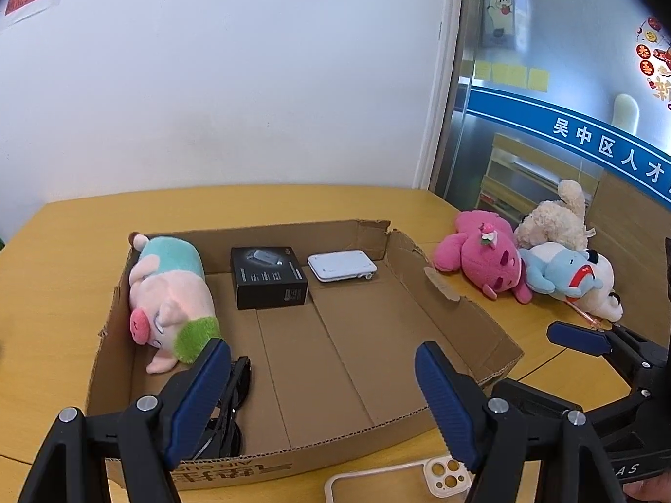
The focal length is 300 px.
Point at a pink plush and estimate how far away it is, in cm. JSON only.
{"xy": [483, 250], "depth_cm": 49.2}
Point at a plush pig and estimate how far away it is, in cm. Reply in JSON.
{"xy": [172, 309], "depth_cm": 27.3}
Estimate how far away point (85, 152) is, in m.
0.622
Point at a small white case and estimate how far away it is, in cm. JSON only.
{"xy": [340, 265], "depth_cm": 49.1}
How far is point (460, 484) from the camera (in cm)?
21.7
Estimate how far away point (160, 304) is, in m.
0.274
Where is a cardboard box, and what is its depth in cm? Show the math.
Position in the image: (267, 276)
Edges: (231, 278), (305, 276)
Size in the image = sqrt((305 - 231)^2 + (278 - 276)^2) = 74 px
True size: about 10.3 cm
Distance from the camera = focal length * true size / size in the image = 300 * 10.3 / 74 = 41.8 cm
